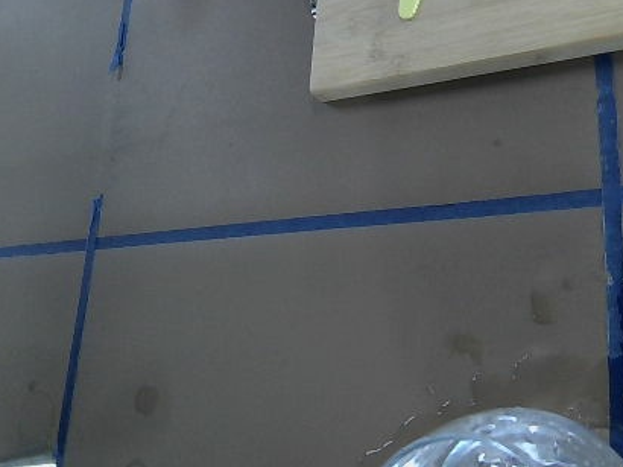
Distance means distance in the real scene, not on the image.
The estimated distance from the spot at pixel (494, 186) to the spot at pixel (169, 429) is 10.8 inches.
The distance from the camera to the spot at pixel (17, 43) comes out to 28.1 inches.
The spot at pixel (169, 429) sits 19.3 inches from the camera.
